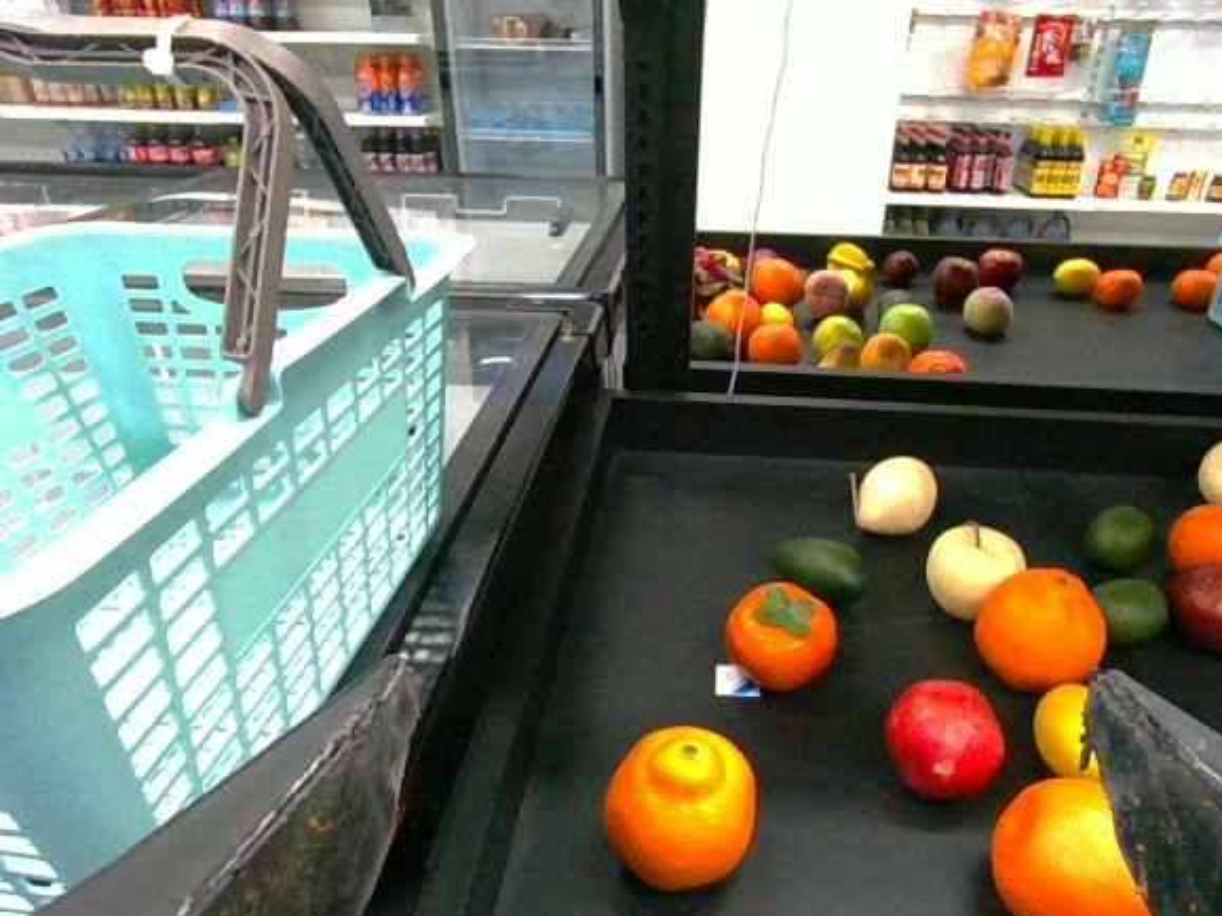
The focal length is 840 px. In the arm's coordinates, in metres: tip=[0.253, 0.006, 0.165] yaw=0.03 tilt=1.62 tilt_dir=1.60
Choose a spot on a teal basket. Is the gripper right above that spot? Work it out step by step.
Teal basket: at (203, 558)
Going straight down, the gripper lands: below the picture
Gap right in the picture: about -0.168 m
Gap up in the picture: about 0.168 m
Picture right, in the arm's axes = (cos(yaw), sin(yaw)) = (cos(0.03), sin(0.03)) = (1.000, 0.030)
Picture up, in the arm's axes = (-sin(yaw), cos(yaw)) = (-0.030, 1.000)
Move = gap right * picture right + gap up * picture up = -0.168 * (1.000, 0.030) + 0.168 * (-0.030, 1.000) = (-0.173, 0.163) m
Goal = tip + move = (0.253, 0.006) + (-0.173, 0.163) = (0.080, 0.169) m
Length of the move = sqrt((-0.173)^2 + 0.163^2) = 0.238 m
Lined up (within 0.02 m)? 0.238 >= 0.02, so no
